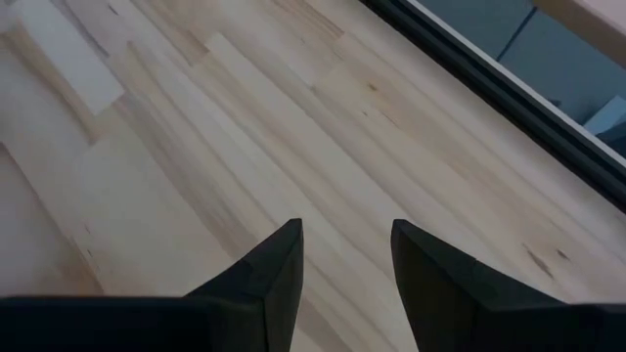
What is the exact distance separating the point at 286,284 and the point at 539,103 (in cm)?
31.9

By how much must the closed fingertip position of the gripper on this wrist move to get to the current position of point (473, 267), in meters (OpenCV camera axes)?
(0.025, 0.001, -0.040)

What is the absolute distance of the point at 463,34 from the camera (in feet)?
1.038

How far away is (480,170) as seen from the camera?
11.52 inches

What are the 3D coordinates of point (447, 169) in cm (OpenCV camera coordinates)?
(12.5, -0.7, 29.5)

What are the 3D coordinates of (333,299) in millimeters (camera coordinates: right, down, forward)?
(17, 107, 277)

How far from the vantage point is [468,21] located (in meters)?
0.321

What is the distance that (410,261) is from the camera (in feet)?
0.287

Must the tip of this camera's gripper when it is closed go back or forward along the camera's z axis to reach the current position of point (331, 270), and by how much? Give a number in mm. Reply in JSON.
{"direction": "forward", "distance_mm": 173}

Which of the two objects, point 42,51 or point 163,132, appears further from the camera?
point 42,51

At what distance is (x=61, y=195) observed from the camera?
1.047 feet

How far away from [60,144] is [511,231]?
1.493 ft

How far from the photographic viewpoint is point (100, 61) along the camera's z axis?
1.164 feet

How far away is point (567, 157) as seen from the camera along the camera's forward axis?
0.284 metres

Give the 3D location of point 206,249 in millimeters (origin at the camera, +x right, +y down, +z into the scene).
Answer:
(-100, 68, 295)

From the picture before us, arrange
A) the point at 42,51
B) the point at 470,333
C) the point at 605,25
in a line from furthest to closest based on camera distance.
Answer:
the point at 42,51 → the point at 605,25 → the point at 470,333

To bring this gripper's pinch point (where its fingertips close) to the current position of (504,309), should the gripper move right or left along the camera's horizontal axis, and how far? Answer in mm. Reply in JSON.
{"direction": "right", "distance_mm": 21}

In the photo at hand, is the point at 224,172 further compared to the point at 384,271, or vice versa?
the point at 224,172

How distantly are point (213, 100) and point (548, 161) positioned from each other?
331 millimetres

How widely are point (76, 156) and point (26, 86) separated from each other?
0.375 ft

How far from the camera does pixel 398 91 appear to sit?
318mm

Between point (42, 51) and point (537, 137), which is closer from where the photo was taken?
point (537, 137)

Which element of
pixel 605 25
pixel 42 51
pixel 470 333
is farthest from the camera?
pixel 42 51

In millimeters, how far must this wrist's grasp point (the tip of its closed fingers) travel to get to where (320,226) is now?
185

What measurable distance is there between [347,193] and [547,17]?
10.49 inches

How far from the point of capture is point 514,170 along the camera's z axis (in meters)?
0.290

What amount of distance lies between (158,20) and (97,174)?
188mm
